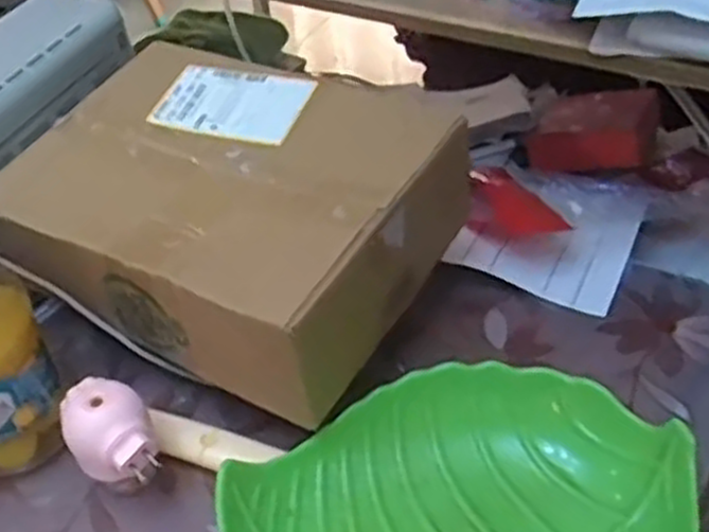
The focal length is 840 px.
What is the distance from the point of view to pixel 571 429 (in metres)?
0.584

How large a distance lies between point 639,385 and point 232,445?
0.315 m

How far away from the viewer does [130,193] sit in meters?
0.631

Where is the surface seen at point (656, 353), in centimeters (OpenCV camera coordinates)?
(23.7, 6.9, 67.1)

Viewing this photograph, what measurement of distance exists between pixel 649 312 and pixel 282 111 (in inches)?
13.43

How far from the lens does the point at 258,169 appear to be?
632mm

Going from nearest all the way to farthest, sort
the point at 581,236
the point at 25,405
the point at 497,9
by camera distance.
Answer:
the point at 25,405
the point at 497,9
the point at 581,236

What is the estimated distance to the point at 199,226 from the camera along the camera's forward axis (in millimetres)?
595

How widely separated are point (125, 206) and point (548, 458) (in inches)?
13.91

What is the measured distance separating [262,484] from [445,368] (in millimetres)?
152

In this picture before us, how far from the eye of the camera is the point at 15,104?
709 mm

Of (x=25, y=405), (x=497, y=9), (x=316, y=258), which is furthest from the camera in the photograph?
(x=497, y=9)

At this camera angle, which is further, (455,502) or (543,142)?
(543,142)

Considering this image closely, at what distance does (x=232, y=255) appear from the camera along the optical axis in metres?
0.565

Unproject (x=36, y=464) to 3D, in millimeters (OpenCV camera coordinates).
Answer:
(-246, 154, 641)

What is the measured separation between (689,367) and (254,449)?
0.343 m

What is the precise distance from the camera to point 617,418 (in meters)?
0.573

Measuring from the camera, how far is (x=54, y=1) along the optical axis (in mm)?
757

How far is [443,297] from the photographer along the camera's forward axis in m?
0.718

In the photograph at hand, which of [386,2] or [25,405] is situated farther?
[386,2]

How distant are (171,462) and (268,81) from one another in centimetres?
31.5

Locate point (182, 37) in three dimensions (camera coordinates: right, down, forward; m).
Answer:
(-0.228, -0.304, 1.108)

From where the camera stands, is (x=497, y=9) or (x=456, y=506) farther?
(x=497, y=9)
